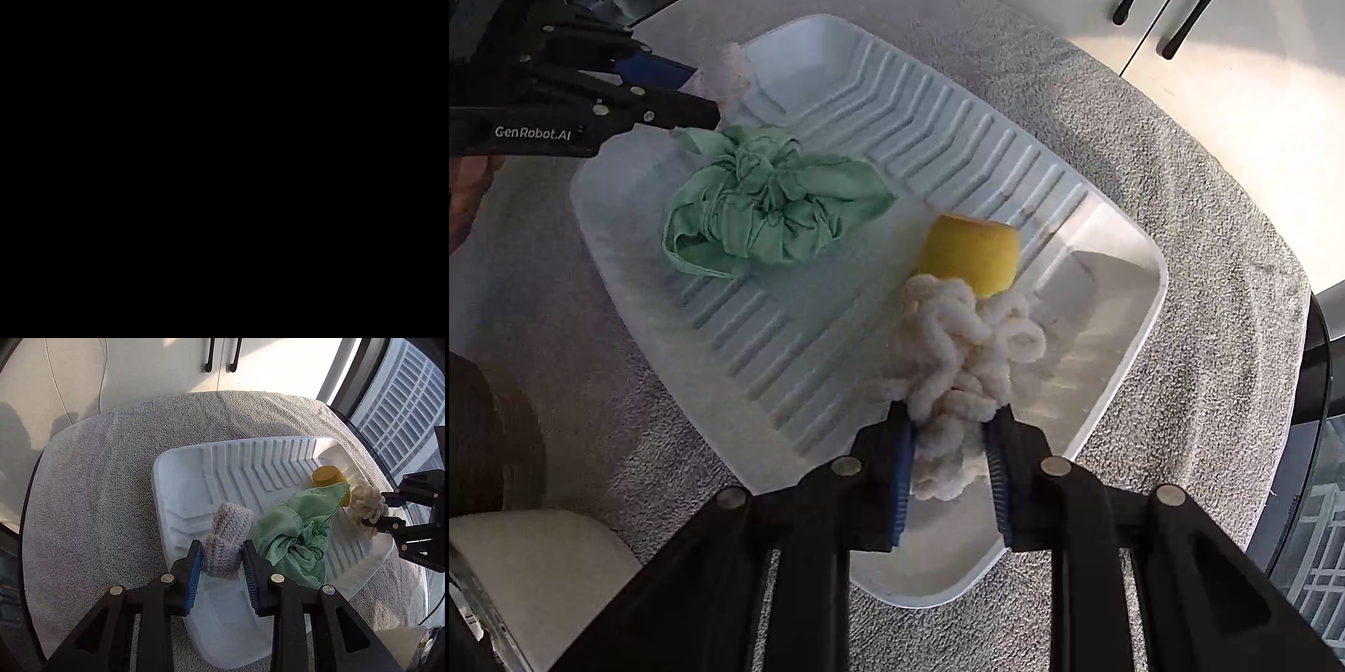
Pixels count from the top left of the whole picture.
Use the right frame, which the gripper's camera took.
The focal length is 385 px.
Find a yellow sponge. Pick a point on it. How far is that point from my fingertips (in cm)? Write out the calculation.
Where the fingertips would meet: at (950, 403), depth ≈ 12.9 cm
Yellow sponge: at (972, 254), depth ≈ 14.3 cm
Forward = object depth - fingertip depth = 14.3 - 12.9 = 1.4 cm
Right of the fingertips ≈ 0.8 cm
Down from the fingertips ≈ -5.2 cm
Total distance = √(forward² + right² + down²) = √(1.4² + 0.8² + (-5.2)²) = 5.4 cm
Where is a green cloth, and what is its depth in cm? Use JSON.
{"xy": [765, 201], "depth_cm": 13.7}
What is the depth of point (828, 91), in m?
0.208
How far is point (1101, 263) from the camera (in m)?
0.190
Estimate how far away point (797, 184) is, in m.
0.137
